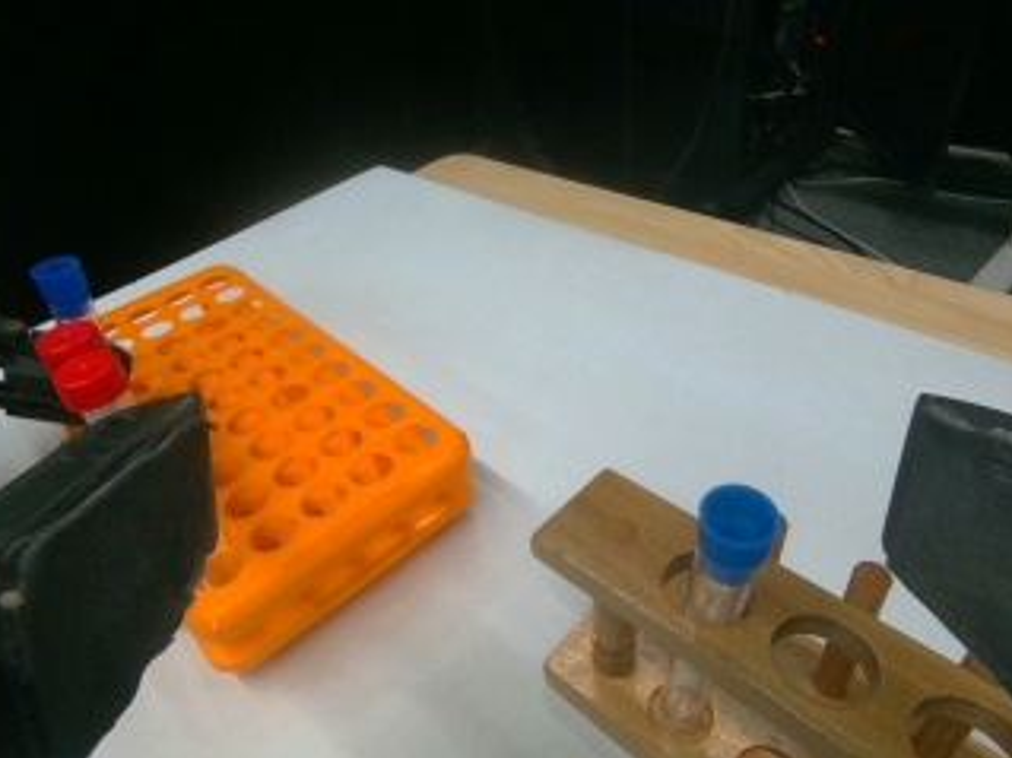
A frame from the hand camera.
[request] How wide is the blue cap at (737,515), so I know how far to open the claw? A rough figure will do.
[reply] 2 centimeters
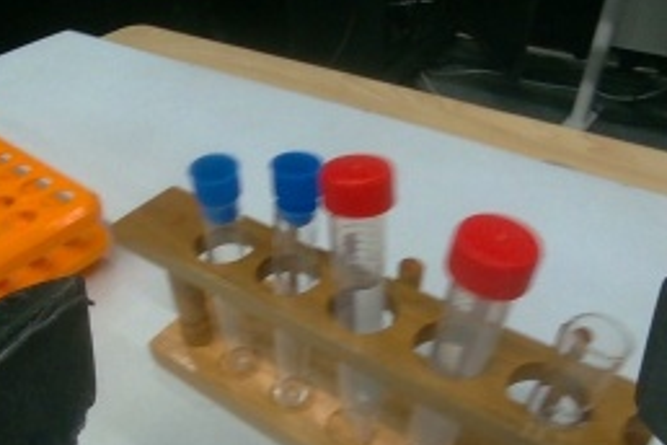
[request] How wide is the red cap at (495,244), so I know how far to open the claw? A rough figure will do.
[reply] 2 centimeters
